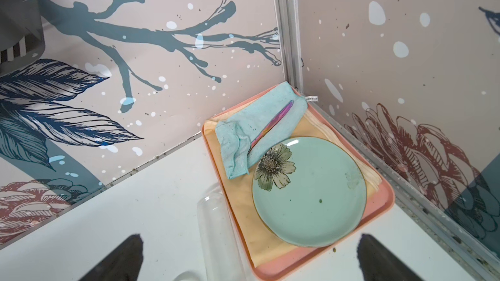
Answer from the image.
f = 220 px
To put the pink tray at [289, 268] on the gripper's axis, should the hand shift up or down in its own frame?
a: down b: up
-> a
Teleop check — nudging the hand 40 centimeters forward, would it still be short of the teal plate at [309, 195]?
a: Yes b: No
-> b
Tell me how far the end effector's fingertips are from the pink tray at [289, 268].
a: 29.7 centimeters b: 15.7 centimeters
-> a
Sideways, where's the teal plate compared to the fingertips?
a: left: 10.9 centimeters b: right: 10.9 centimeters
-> b
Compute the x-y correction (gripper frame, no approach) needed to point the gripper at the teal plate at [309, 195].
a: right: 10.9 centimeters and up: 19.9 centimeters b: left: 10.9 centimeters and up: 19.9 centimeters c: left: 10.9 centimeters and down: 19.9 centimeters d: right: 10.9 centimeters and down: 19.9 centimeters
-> d
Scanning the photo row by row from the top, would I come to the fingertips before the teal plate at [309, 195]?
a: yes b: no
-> b
